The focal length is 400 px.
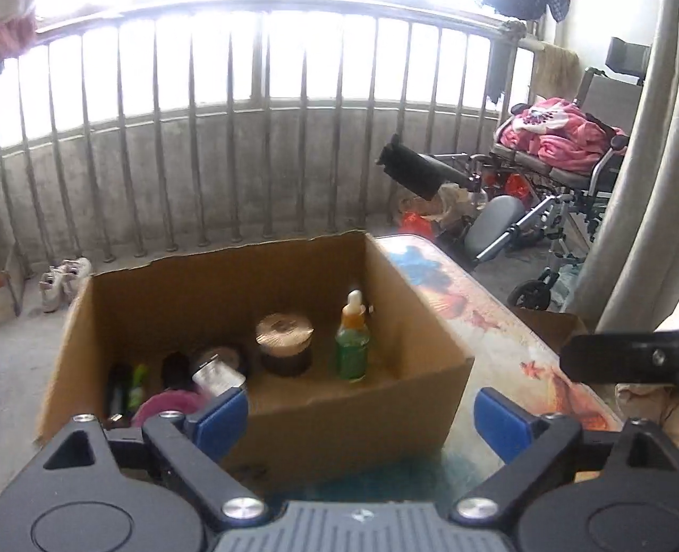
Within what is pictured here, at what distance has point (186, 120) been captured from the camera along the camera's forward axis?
1419 mm

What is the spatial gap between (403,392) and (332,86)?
4.987 ft

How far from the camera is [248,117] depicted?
4.893 ft

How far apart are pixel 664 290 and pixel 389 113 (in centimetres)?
127.9

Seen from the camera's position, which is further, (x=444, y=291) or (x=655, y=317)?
(x=655, y=317)

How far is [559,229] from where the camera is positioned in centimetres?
106.9

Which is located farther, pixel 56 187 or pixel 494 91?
pixel 494 91

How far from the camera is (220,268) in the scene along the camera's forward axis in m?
0.423

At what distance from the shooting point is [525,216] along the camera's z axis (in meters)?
1.012

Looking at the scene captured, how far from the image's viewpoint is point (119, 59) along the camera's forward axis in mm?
1196

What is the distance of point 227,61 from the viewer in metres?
1.346

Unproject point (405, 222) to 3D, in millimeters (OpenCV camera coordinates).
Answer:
(251, -207, 1525)

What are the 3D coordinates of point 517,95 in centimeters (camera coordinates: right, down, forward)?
(85.5, -89.5, 168.6)

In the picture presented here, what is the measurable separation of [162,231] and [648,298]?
1789 millimetres

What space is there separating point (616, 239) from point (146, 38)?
1.726m

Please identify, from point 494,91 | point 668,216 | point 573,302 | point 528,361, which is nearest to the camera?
point 528,361

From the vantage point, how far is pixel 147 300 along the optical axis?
409mm

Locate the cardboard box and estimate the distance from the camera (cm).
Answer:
[347,416], 26.8 cm
